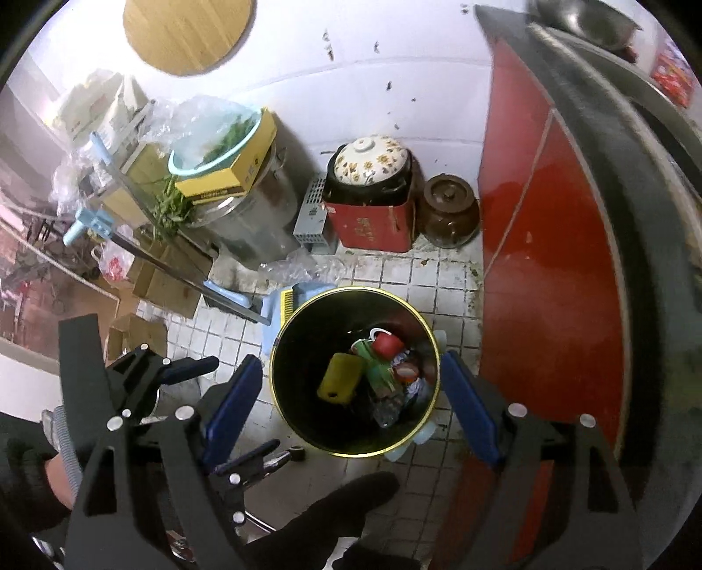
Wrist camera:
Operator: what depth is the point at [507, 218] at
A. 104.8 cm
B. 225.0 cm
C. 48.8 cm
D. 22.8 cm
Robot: C.
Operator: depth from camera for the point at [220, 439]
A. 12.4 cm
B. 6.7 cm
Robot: B.
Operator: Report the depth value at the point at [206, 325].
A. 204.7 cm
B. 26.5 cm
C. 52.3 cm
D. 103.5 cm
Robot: D.
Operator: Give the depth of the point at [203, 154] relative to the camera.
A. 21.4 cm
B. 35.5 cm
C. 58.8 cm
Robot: C.
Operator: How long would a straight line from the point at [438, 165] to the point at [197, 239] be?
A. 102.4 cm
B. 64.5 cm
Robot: A.
